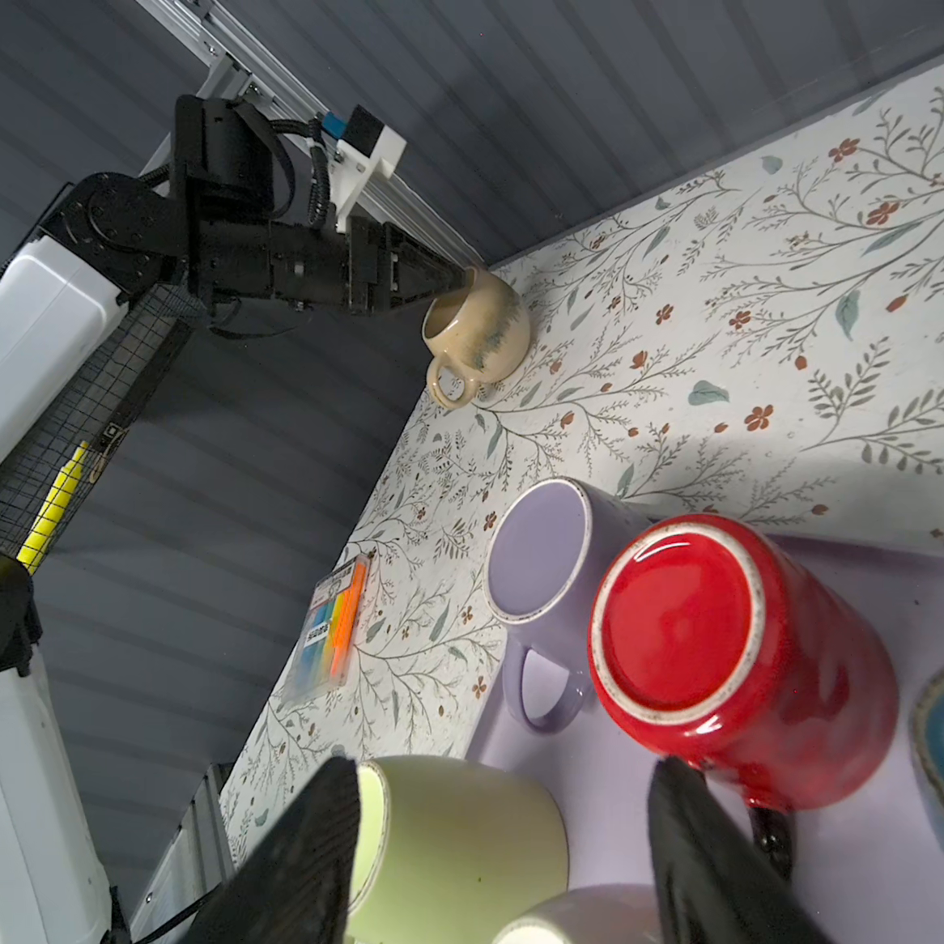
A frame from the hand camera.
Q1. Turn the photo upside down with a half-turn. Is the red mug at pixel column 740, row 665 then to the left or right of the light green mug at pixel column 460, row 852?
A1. Left

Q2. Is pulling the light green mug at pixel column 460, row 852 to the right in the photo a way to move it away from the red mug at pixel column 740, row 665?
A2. No

